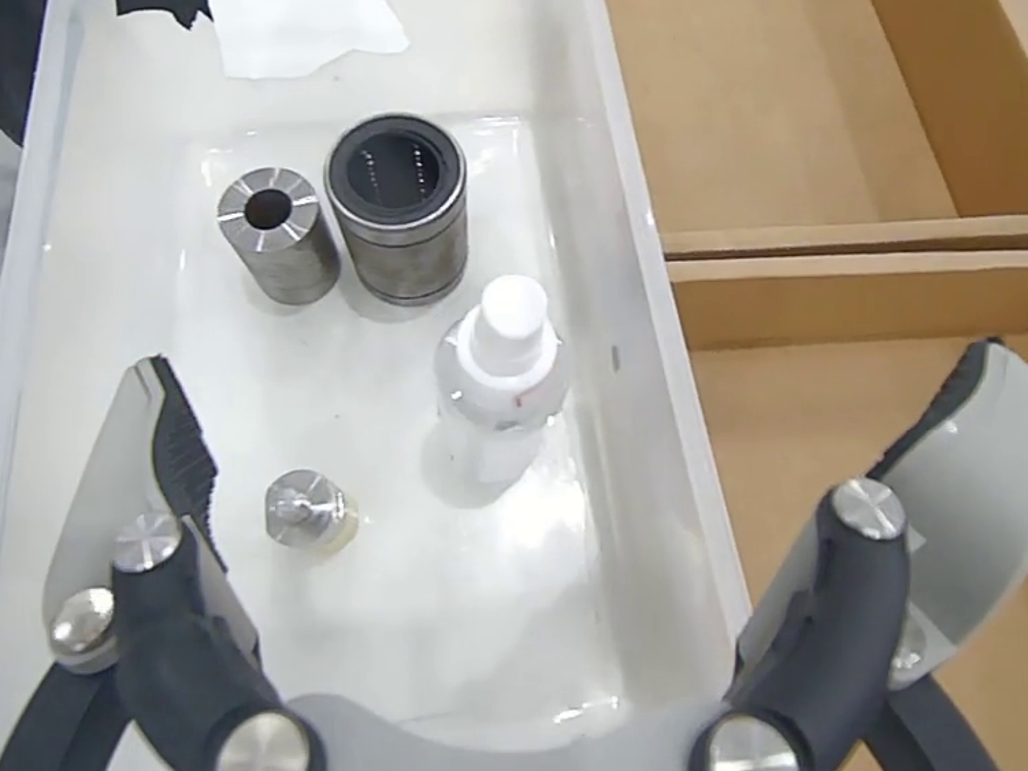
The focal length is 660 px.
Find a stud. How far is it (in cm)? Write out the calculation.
Location: (305, 510)
Opposite edges: (300, 551), (322, 474)
Size in the image = sqrt((322 - 300)^2 + (551 - 474)^2) = 80 px
Real size: about 2.6 cm
Distance from the camera = focal length * real size / size in the image = 660 * 2.6 / 80 = 21.4 cm
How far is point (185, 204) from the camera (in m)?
0.30
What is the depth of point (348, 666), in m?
0.24
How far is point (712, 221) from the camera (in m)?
0.32
